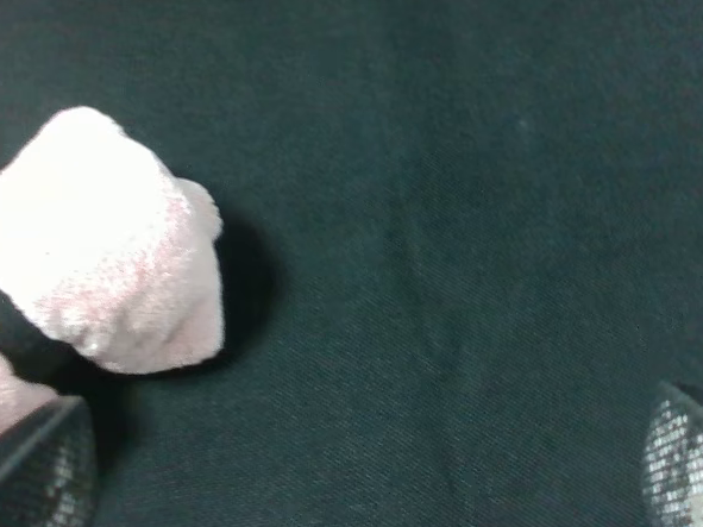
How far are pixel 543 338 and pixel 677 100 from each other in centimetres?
16.0

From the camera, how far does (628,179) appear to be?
38.2cm

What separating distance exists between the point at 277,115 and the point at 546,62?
0.154 meters

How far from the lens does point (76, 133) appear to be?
30.3cm

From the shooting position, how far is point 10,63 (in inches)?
15.60

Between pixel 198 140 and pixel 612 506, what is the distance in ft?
0.885

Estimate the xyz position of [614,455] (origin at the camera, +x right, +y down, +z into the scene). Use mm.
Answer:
(120, 87, 332)

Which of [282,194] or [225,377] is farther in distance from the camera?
[282,194]

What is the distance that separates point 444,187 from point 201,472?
185 millimetres

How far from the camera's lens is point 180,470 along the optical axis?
0.324 meters

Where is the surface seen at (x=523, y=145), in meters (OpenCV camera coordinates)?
(0.093, -0.063, 0.387)

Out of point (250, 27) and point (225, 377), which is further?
point (250, 27)

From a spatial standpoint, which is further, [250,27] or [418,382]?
[250,27]

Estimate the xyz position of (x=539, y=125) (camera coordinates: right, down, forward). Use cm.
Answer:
(10.2, -7.5, 39.2)

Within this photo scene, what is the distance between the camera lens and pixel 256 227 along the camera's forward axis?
36.6 centimetres

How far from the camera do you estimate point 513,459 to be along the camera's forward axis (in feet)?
1.082

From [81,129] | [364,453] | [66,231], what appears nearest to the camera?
[66,231]

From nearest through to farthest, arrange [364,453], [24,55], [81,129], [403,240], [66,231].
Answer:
[66,231] → [81,129] → [364,453] → [403,240] → [24,55]

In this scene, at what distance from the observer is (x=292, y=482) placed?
12.74 inches

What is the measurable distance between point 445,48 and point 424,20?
2.2 centimetres

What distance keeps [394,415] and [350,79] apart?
0.186 metres

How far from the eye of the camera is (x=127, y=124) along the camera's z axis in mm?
385

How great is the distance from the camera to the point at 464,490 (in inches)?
12.77
